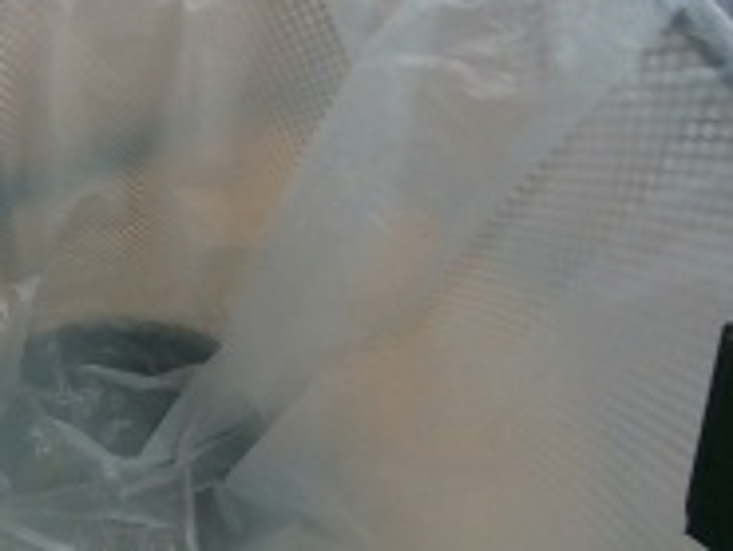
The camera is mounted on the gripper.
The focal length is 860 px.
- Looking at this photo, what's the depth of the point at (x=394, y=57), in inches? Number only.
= 7.7
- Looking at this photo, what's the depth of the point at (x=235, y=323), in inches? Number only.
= 12.7
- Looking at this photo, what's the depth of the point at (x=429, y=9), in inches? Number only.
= 7.4
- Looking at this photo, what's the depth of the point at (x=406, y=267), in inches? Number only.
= 9.7
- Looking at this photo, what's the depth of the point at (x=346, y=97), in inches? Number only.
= 8.3
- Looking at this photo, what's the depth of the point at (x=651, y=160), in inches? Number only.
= 7.2
